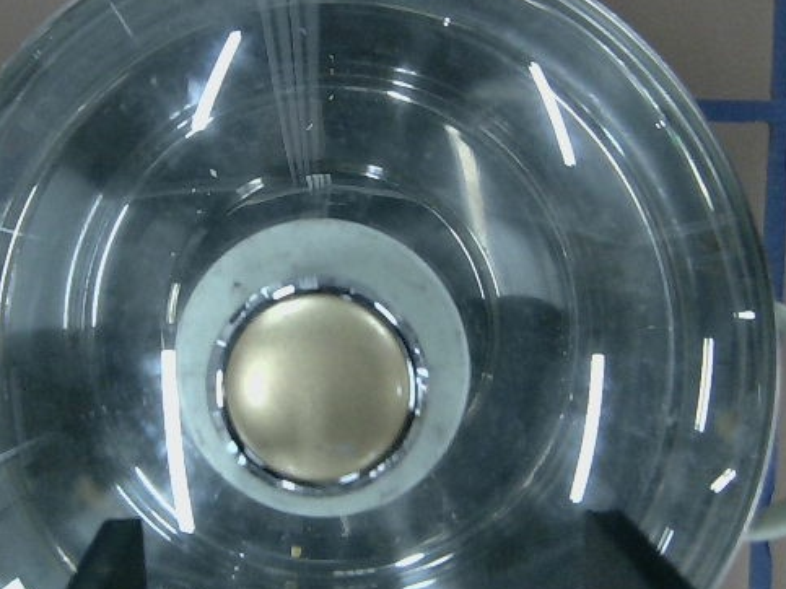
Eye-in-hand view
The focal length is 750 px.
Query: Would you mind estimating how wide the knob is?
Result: ~0.037 m.
